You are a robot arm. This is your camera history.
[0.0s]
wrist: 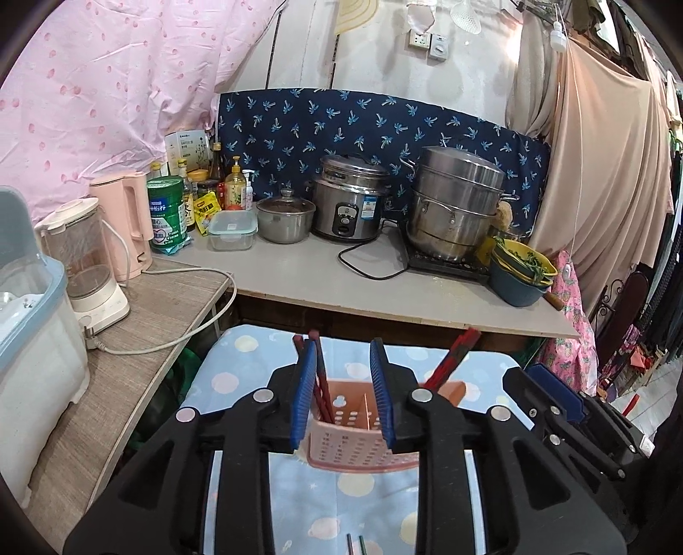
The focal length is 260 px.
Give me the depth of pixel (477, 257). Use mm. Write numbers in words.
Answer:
Eight hundred forty-two millimetres.
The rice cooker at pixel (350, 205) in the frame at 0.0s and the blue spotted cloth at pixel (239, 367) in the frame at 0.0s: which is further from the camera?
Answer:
The rice cooker.
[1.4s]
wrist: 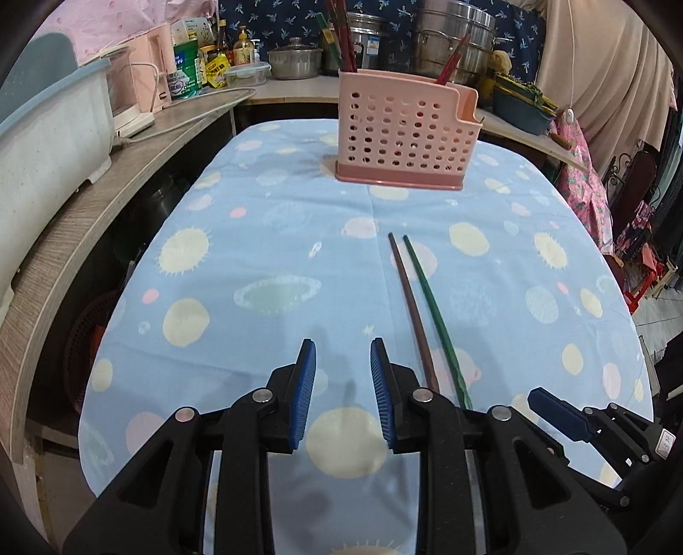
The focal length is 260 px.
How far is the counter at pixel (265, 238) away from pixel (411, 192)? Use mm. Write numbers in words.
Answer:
One hundred ninety-two millimetres.
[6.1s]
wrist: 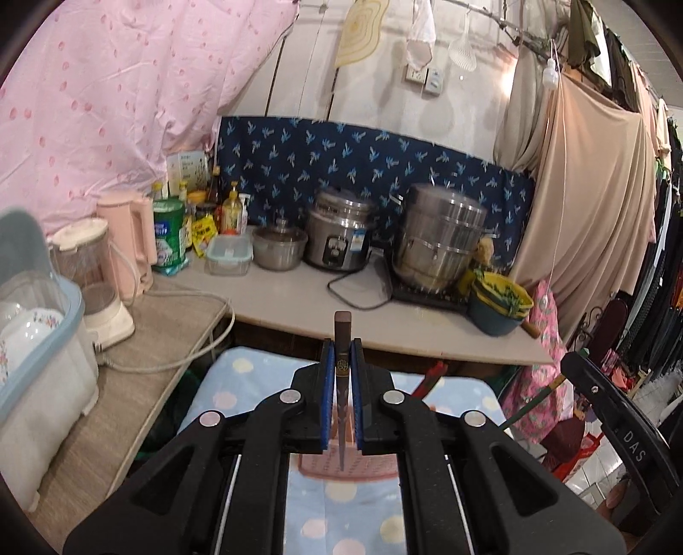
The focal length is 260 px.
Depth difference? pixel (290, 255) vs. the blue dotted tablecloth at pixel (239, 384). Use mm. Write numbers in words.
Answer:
Three hundred seventy-one millimetres.
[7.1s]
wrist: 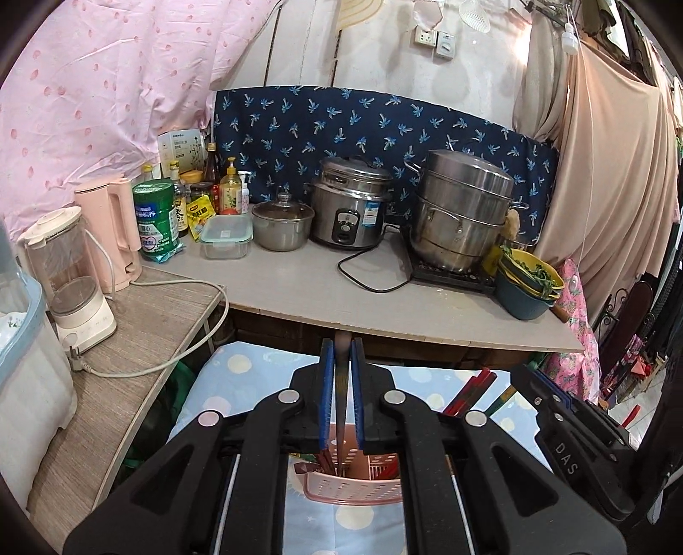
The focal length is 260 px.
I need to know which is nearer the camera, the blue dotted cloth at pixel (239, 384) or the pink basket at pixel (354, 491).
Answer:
The pink basket.
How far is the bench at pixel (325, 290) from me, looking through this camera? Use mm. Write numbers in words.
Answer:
Six hundred twenty-three millimetres.
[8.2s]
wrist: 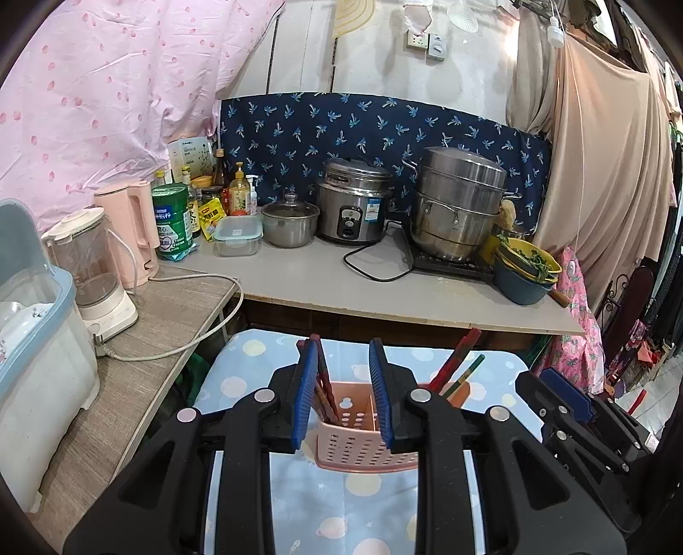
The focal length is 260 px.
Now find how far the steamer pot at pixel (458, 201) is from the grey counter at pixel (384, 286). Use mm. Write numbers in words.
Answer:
Three hundred fourteen millimetres.
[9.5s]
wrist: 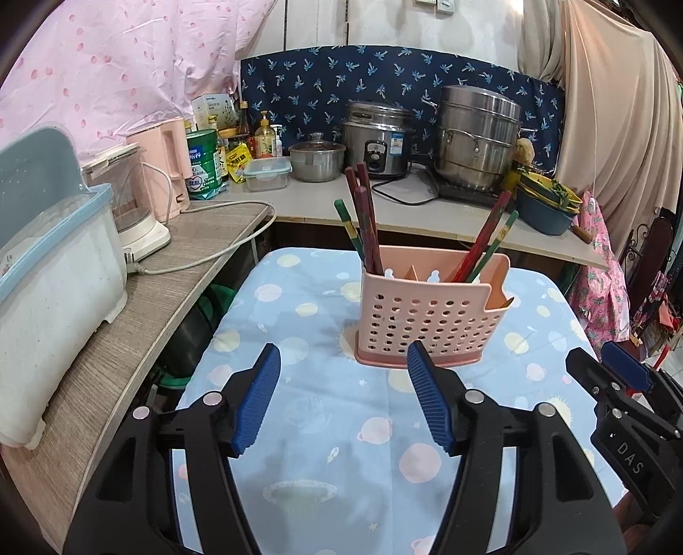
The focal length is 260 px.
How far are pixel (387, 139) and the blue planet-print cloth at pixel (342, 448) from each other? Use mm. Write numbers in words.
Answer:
Eight hundred seven millimetres.
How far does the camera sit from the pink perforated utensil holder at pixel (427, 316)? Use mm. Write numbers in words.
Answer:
Two hundred seventy-one millimetres.
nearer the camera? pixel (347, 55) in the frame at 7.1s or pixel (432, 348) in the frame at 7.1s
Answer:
Pixel (432, 348) in the frame at 7.1s.
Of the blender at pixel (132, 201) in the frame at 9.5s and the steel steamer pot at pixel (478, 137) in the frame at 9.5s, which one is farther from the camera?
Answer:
The steel steamer pot.
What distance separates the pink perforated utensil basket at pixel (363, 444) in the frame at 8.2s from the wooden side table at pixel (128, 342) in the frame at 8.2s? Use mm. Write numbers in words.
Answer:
Four hundred thirty-eight millimetres.
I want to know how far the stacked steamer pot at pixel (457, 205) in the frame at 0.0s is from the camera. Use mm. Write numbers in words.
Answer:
Six hundred fifty-four millimetres.
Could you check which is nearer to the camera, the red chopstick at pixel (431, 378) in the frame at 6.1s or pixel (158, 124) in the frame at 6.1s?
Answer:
The red chopstick at pixel (431, 378) in the frame at 6.1s.
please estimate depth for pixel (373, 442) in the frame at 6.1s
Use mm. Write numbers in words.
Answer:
Sixty-five millimetres.
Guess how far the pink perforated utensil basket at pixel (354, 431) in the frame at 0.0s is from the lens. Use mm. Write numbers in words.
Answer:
Two hundred twenty-five millimetres.
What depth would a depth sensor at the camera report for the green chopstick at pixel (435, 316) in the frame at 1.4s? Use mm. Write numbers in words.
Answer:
Two hundred ten millimetres.
